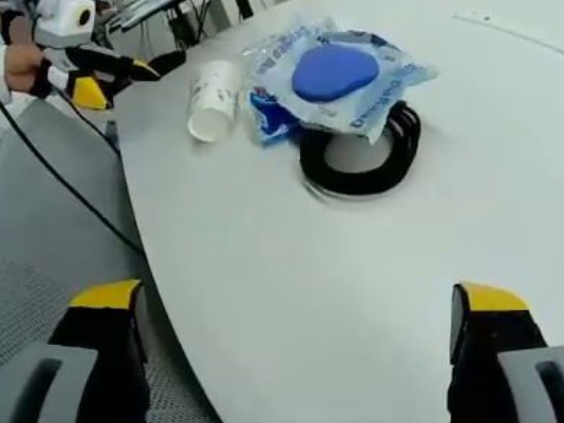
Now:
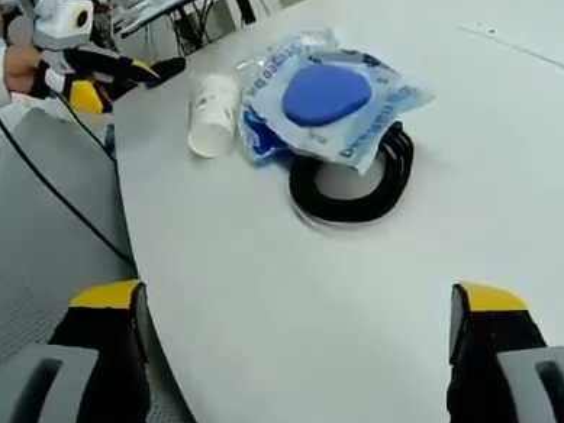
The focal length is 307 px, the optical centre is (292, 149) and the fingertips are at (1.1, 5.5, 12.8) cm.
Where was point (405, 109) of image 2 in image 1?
[411, 84]
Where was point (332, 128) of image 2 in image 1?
[341, 102]
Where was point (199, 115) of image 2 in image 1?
[196, 101]
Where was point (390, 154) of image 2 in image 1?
[397, 129]
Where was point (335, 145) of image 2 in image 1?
[345, 117]
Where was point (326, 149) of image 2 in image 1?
[337, 122]
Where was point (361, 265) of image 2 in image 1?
[367, 242]
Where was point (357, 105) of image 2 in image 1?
[365, 81]
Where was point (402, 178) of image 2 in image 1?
[410, 152]
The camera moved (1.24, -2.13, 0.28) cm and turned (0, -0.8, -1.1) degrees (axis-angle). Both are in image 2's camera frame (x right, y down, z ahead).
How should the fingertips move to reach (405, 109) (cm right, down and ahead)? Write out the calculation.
Same point in image 1: (411, 84)
Lens distortion: too large to triangulate
Depth ≈ 23.5 cm
Right of the camera ≈ 9.1 cm
Down from the camera ≈ -3.2 cm
Offset = (right, down, depth) - fingertips = (9.1, -3.2, 23.5) - (1.1, 5.5, 12.8) = (8.0, -8.7, 10.7) cm
Is that point where the fingertips would close? no
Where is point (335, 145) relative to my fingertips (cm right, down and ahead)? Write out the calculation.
Same point in image 1: (345, 117)
Lens distortion: small
Without the rotation = (345, 117) rotated by (0, 0.8, 1.1) degrees = (350, 118)
Parallax in y = 118 - 145 = -27 px
Pixels from centre = 118 - 149 = -31 px
Depth = (focal length × move down - pixels from centre × move ahead) / parallax = (307 × (-2.13) - (-31) × 0.28) / (-27) = (-653.91 - (-8.68)) / (-27) = -645.23 / (-27) = 23.9 cm
Right of the camera = (x - centre x) × depth / focal length = (335 - 292) × 23.9 / 307 = 3.3 cm
Down from the camera = (y - centre y) × depth / focal length = (145 - 149) × 23.9 / 307 = -0.3 cm
Offset = (right, down, depth) - fingertips = (3.3, -0.3, 23.9) - (1.1, 5.5, 12.8) = (2.2, -5.8, 11.1) cm
Is that point where the fingertips would close? no
